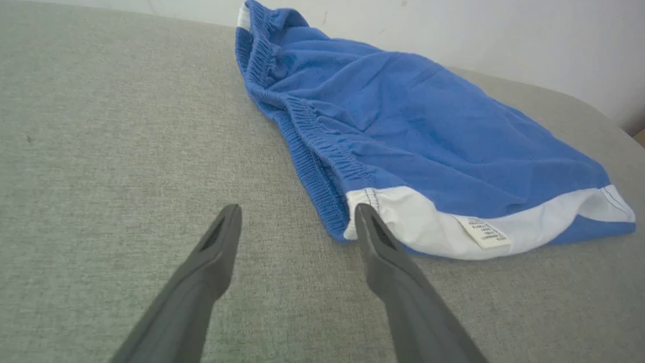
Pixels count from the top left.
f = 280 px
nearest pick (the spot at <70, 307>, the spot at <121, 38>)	The spot at <70, 307>.
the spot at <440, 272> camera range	6.8 inches.
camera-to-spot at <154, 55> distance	9.4 inches.
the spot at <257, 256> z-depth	5.7 inches.
